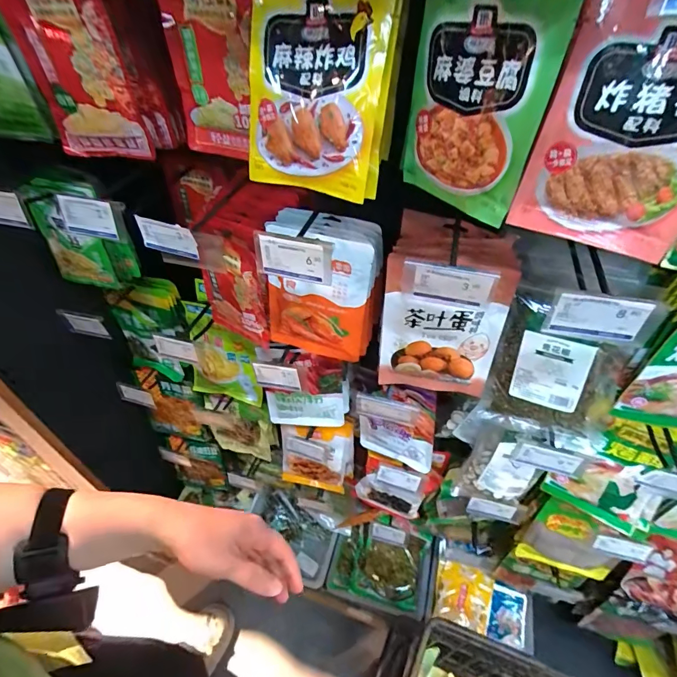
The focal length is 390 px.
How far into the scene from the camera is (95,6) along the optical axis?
1.225 feet

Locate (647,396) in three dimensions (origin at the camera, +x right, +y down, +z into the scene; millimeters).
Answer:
(351, 66, 446)

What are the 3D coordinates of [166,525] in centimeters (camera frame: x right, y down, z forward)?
(-15.1, 16.4, 34.3)

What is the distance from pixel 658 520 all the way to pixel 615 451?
12.6 cm

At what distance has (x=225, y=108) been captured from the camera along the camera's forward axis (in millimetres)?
421

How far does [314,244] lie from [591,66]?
0.238 metres

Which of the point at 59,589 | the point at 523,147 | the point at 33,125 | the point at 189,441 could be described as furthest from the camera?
the point at 189,441

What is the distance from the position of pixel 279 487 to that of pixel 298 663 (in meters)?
0.492

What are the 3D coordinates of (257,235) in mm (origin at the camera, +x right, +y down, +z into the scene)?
(-78, -99, 377)

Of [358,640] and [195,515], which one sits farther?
[358,640]

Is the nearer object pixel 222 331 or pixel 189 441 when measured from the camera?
pixel 222 331

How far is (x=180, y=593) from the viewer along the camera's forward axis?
1219 millimetres

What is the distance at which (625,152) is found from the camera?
283mm

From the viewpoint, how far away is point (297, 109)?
13.50 inches

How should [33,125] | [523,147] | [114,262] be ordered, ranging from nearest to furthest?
[523,147] < [33,125] < [114,262]

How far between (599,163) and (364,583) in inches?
41.77

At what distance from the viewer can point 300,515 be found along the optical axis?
3.795ft

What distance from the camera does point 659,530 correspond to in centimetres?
57.2

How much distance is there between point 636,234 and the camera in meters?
0.314

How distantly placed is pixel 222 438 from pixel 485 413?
59.6 cm

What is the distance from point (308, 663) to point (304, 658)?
15mm

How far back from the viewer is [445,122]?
0.331 metres

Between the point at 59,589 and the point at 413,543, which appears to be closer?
the point at 59,589
